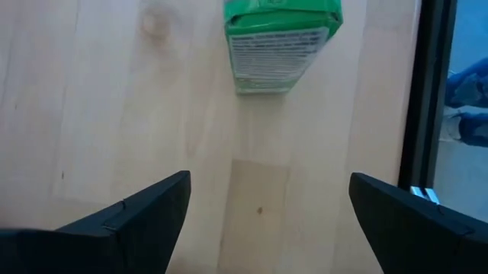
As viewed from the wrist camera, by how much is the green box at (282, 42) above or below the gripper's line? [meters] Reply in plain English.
On the wrist cam picture, the green box at (282, 42) is away from where the fingers aim, vertically, by 0.058 m up.
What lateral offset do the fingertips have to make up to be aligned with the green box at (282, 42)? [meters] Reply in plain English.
The horizontal offset in the image from the tool tip to the green box at (282, 42) is 0.004 m to the right.
